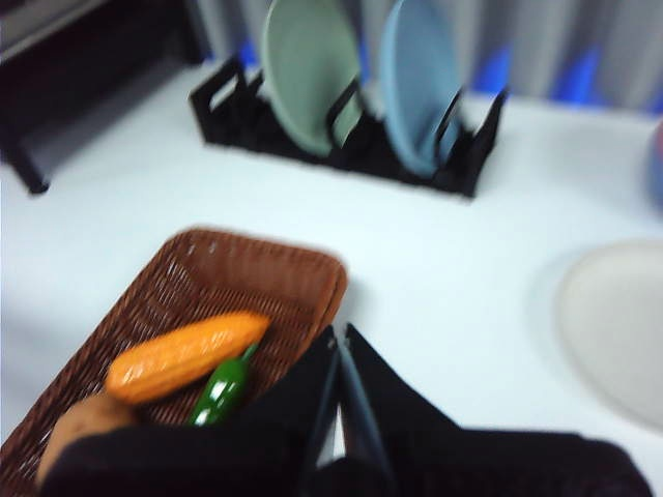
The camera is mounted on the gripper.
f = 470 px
from the camera's view, the basket seen at 203,274 is, relative to the tan potato, on the right.
In image terms, the vertical direction the tan potato must move to reach the basket seen at 203,274 is up.
The green pepper sits, compared with the tan potato, to the right in the photo.
The way the orange corn must go, vertically in the frame, to land at the basket seen at 203,274 is up.
Considering only the image's vertical axis, the way the basket seen at 203,274 lies from the green pepper is up.
For horizontal centring in the image, the orange corn has to move to the right.
